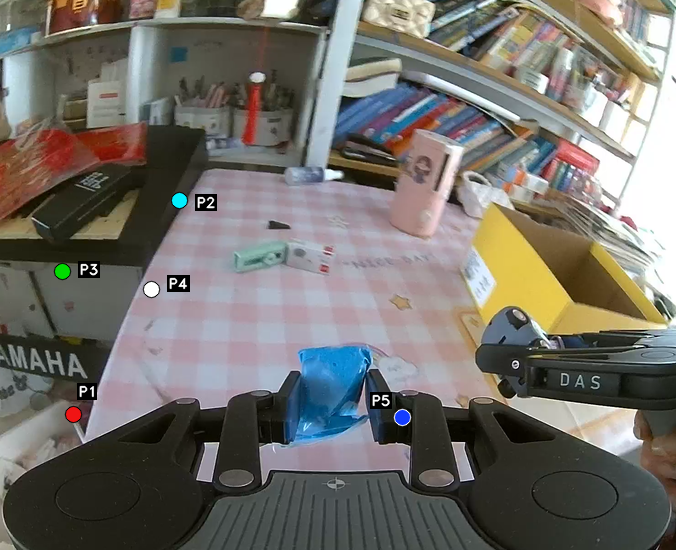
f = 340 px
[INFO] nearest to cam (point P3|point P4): Point P4.
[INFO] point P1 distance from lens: 682 mm.
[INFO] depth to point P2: 475 mm.
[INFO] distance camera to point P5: 95 mm.
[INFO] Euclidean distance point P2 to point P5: 487 mm.
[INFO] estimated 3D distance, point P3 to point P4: 745 mm.
